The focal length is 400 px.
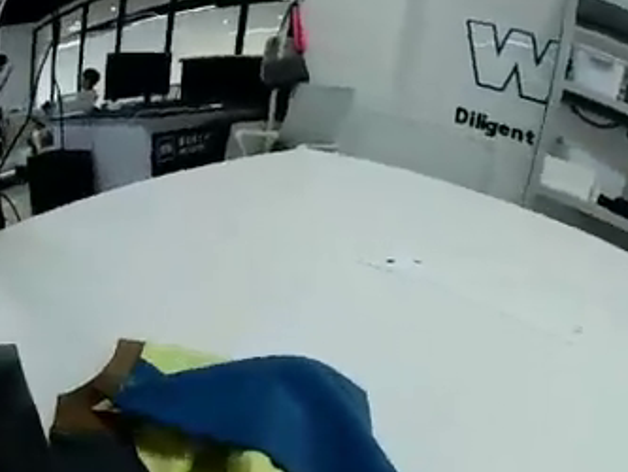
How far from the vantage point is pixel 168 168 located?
2.12 metres

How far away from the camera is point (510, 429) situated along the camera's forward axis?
0.22 meters

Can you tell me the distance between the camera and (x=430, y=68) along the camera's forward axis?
2.40 meters

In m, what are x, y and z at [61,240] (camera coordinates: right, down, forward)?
(-0.308, -0.011, 0.419)

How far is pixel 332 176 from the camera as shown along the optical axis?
0.82 m

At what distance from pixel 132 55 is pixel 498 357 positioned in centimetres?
293.7

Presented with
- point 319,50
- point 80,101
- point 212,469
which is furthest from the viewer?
point 80,101

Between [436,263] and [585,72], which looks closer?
[436,263]

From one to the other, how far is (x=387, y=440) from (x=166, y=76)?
3108 millimetres

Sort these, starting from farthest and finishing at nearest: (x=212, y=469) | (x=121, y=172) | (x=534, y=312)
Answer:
1. (x=121, y=172)
2. (x=534, y=312)
3. (x=212, y=469)

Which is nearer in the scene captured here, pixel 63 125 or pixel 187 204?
pixel 187 204

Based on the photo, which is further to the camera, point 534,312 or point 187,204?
point 187,204

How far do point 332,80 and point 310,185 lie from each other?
1972 mm

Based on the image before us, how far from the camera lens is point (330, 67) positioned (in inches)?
96.06

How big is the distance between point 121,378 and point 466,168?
104.4 centimetres

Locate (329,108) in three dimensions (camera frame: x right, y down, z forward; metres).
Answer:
(0.081, -0.750, 2.248)

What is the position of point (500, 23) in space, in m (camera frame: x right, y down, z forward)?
(1.136, -1.437, 2.103)

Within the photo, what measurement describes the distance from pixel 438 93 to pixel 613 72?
117.2cm

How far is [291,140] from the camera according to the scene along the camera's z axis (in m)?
2.42

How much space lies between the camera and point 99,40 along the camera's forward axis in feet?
13.67

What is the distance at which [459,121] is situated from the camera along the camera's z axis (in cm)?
241.5

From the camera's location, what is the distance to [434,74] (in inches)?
94.53

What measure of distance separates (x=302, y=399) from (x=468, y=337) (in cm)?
20.1
